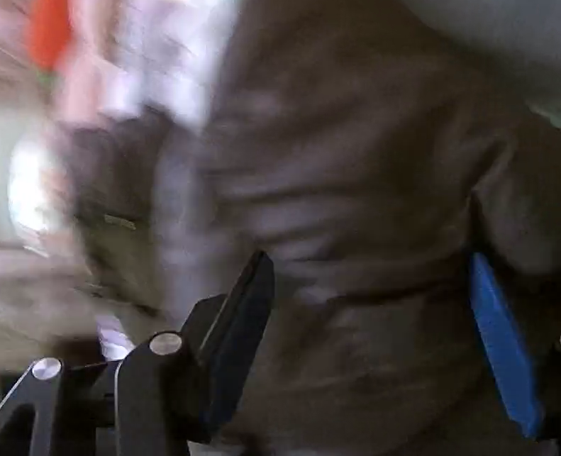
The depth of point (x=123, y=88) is 0.805 meters.
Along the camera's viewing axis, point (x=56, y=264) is 1.613 meters out.
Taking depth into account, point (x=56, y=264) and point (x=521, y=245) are 1.806 meters apart.
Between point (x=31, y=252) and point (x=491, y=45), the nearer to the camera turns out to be point (x=491, y=45).
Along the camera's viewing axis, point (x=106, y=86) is 0.971 meters out.
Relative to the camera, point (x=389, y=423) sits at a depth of 0.142 meters.
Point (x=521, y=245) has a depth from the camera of 0.109 meters.
